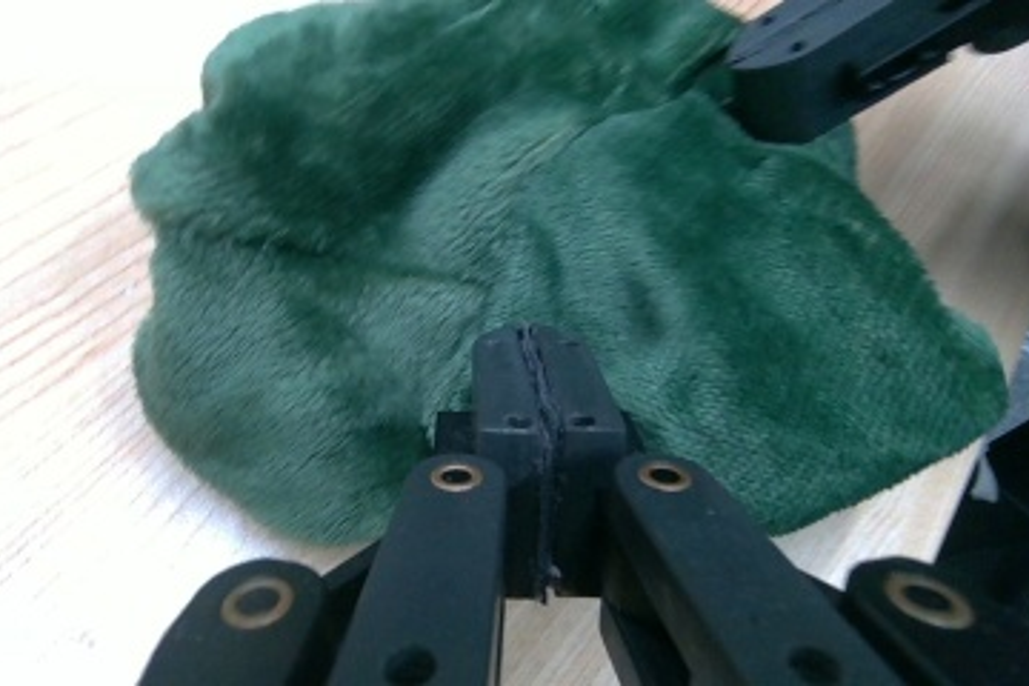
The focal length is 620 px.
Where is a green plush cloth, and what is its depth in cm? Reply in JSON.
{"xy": [453, 167], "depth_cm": 13.1}
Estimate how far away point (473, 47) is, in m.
0.13
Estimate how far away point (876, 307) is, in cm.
11.5
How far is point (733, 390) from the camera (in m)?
0.11
